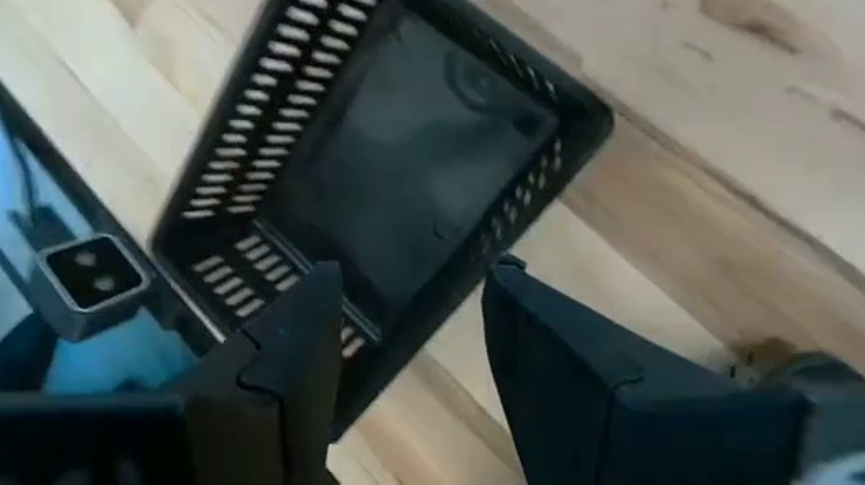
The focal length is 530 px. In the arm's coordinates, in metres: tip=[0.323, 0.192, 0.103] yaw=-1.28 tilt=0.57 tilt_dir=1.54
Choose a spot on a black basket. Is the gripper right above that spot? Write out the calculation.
Black basket: pixel (388, 206)
Where the gripper would land: (540, 195)
Gap right in the image ≈ -0.062 m
Gap up in the image ≈ -0.011 m
Image right, in the arm's axes = (cos(yaw), sin(yaw)) = (cos(-1.28), sin(-1.28)) = (0.287, -0.958)
Image up, in the arm's axes = (-sin(yaw), cos(yaw)) = (0.958, 0.287)
Move = gap right × image right + gap up × image up = -0.062 × (0.287, -0.958) + (-0.011) × (0.958, 0.287) = (-0.028, 0.056) m
Goal = tip + move = (0.323, 0.192) + (-0.028, 0.056) = (0.295, 0.248) m
Distance to move = √((-0.028)² + 0.056²) = 0.063 m
Lined up (within 0.02 m)? 0.063 ≥ 0.02, so no
